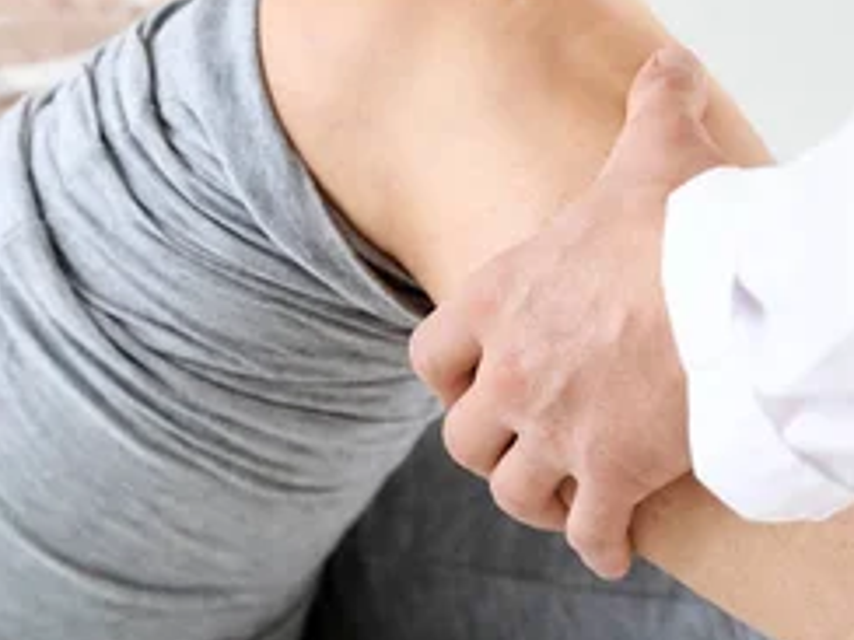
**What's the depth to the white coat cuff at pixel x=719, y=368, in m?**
1.179 m

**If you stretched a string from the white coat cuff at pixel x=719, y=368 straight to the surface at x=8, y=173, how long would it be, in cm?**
32.6 cm

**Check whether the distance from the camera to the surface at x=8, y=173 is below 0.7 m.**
no

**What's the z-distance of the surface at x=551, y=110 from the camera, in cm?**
130.9 cm

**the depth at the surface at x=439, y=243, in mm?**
1319 mm

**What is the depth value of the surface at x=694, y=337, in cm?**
118.7 cm

